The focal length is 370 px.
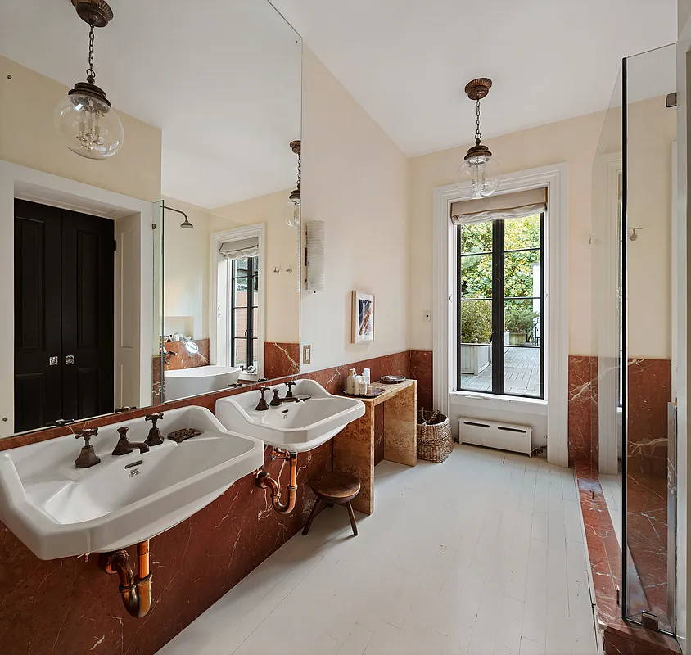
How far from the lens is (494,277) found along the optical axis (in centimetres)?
343

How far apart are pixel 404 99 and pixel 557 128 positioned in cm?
133

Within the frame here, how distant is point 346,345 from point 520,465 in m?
1.75

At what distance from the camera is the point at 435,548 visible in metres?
1.93

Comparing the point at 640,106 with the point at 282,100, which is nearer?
the point at 640,106

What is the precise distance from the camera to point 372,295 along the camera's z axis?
285 centimetres

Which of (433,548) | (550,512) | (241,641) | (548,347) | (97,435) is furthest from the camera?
(548,347)

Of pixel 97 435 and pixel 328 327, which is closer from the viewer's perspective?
pixel 97 435

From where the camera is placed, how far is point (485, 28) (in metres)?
2.01

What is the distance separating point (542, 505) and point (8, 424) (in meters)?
2.71

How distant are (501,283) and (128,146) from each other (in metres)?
3.06

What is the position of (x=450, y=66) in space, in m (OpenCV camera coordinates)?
(0.66, -1.63, 2.31)

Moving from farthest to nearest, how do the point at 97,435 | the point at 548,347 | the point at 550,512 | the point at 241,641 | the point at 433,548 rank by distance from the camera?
the point at 548,347 > the point at 550,512 > the point at 433,548 > the point at 241,641 > the point at 97,435

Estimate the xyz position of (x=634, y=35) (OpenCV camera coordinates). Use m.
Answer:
(1.62, -1.64, 2.07)

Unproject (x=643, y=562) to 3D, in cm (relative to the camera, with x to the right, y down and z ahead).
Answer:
(101, 79, 124)

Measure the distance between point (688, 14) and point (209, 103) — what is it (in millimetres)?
1673

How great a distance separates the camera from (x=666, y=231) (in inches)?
46.6

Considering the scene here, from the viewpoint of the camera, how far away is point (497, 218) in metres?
3.28

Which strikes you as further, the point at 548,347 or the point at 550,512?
the point at 548,347

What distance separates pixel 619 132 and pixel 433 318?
7.09 ft

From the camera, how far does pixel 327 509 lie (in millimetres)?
2324

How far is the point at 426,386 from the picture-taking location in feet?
11.6

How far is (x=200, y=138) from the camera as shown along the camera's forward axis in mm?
1589
